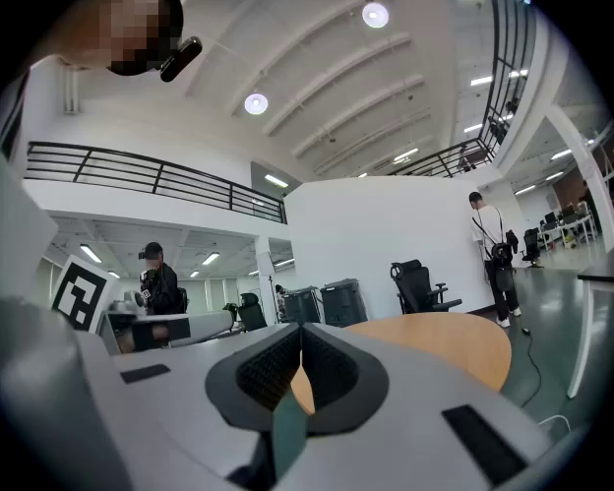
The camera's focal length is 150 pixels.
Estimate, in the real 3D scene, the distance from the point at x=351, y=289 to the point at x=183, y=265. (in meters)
5.419 m

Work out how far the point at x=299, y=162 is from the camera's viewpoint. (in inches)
257.3 in

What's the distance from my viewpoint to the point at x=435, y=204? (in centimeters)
230.2 cm

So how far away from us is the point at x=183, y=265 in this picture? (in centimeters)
426.5 cm

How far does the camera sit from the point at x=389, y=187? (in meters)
2.844 m

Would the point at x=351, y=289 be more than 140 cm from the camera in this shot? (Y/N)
Y

